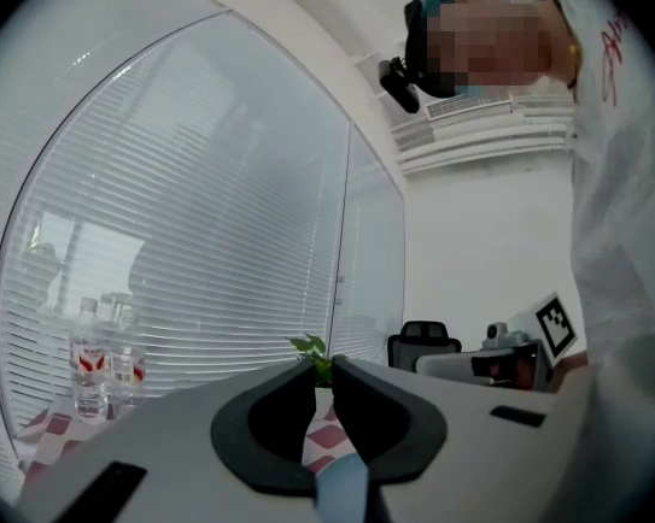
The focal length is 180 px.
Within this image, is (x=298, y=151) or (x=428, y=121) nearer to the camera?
(x=298, y=151)

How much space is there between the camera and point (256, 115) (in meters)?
0.567

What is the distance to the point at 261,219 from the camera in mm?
578

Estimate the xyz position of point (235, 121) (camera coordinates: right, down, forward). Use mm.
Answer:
(-308, -487, 503)

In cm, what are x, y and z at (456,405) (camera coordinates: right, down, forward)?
(4.4, 4.8, 4.3)

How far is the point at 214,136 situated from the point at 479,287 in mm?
2052

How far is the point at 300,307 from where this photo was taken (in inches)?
26.78

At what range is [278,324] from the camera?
591mm

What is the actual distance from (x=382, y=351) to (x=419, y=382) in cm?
139.0

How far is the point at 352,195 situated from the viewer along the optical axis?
1054mm

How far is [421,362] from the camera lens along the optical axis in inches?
6.02

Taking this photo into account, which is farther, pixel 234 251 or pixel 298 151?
pixel 298 151

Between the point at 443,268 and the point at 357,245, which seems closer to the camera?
the point at 357,245

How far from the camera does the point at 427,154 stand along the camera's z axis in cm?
176.0

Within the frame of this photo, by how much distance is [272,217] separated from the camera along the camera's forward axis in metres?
0.612

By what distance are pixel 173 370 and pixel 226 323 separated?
0.622ft

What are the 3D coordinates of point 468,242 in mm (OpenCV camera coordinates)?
(1394, -205, 1551)

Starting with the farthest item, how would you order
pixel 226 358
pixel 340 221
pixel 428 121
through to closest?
pixel 428 121
pixel 340 221
pixel 226 358

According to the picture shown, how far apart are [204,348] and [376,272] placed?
3.498ft

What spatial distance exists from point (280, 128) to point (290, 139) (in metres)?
0.061

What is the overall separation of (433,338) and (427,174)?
198.7cm

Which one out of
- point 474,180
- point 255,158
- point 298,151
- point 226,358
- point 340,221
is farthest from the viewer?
point 474,180

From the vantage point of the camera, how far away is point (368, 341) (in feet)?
3.517
